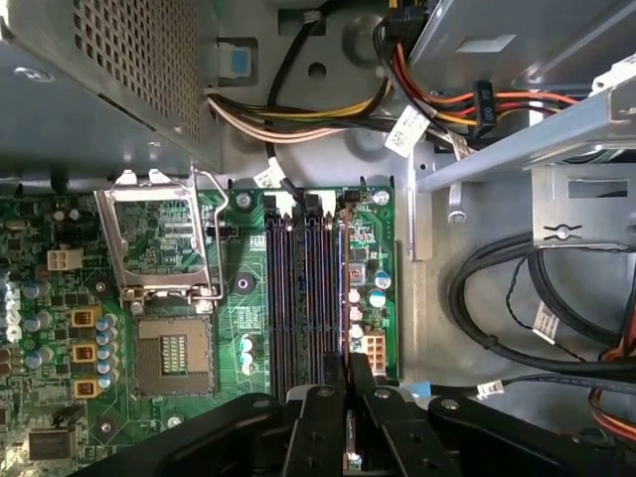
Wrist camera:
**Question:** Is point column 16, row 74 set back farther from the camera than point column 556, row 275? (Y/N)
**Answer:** N

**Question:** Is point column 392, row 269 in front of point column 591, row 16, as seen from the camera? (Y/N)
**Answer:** N

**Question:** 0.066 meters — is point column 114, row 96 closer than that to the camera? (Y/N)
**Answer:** N

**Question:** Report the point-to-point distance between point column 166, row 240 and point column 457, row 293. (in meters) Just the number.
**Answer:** 0.159

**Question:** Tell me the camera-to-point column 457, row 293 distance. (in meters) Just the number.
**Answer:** 0.217

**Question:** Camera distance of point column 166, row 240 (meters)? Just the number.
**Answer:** 0.204

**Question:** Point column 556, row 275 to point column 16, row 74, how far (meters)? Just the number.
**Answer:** 0.246

